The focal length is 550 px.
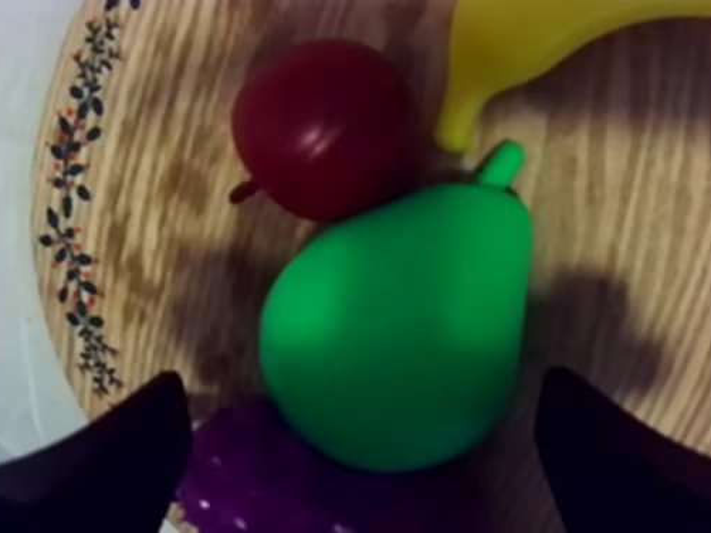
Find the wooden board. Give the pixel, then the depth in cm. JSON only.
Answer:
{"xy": [687, 255], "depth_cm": 14.5}

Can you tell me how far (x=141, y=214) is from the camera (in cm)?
18.7

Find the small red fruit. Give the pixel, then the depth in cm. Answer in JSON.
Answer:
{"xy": [317, 125], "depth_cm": 12.6}

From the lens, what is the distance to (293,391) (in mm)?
131

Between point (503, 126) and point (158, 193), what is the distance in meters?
0.117

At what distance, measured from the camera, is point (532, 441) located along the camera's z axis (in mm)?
168

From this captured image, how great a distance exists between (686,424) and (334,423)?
0.375 ft

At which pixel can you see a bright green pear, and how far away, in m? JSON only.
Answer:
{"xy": [396, 333], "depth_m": 0.124}

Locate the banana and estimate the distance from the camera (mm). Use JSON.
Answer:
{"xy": [575, 44], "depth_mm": 127}

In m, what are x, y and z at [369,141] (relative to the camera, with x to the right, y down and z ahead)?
(0.003, -0.030, 0.130)

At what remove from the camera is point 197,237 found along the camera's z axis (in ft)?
0.605

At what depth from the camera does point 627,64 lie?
14.1cm

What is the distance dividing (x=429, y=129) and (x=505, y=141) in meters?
0.023

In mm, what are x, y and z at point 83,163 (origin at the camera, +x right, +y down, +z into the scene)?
(-103, -39, 187)

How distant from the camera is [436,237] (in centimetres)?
12.7

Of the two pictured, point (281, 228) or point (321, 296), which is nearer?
point (321, 296)

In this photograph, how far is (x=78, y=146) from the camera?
0.611 feet

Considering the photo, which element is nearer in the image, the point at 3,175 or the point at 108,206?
the point at 108,206

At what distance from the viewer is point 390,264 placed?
0.125m

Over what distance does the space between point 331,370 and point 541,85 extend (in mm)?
101

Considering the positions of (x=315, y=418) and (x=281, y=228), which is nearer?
(x=315, y=418)
